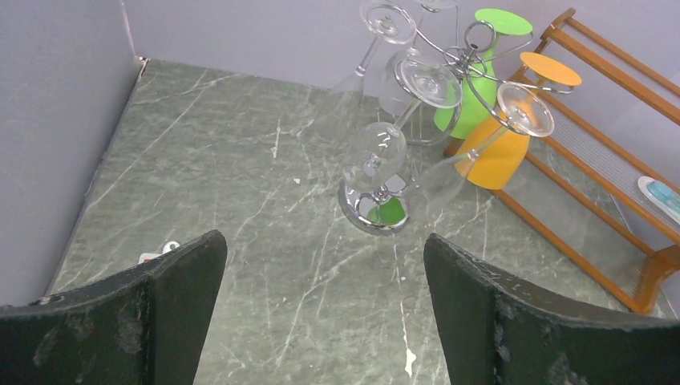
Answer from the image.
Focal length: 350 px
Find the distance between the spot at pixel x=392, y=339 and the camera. Around 53.3 centimetres.
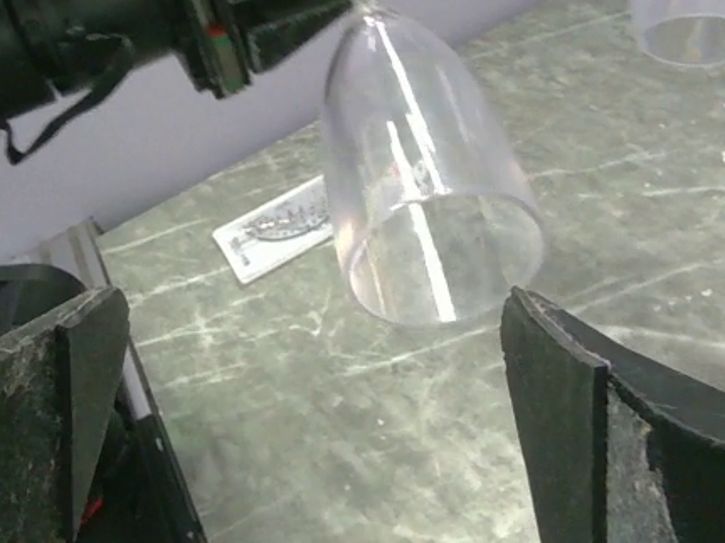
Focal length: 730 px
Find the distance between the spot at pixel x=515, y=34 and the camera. Around 74.3 centimetres.
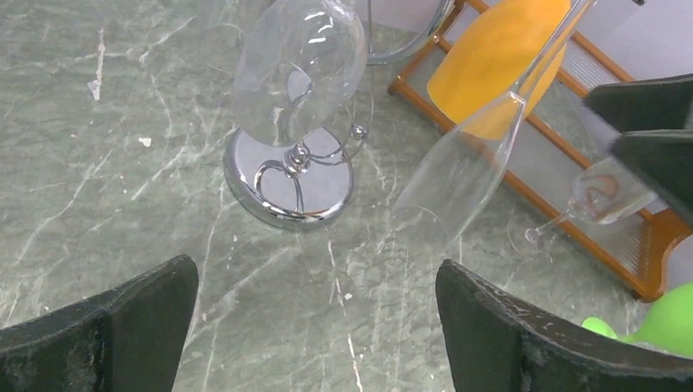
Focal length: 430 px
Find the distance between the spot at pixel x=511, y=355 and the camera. Around 8.6 centimetres.
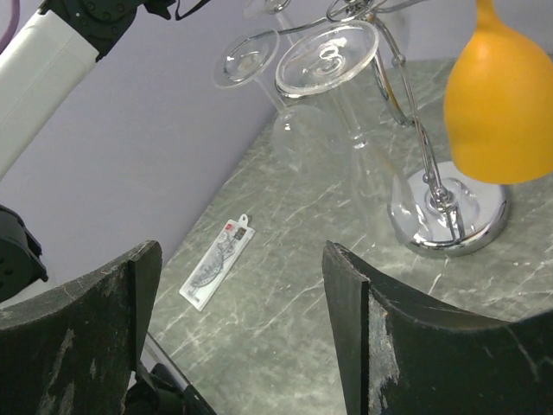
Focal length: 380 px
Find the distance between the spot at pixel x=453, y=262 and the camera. Around 47.7 centimetres.
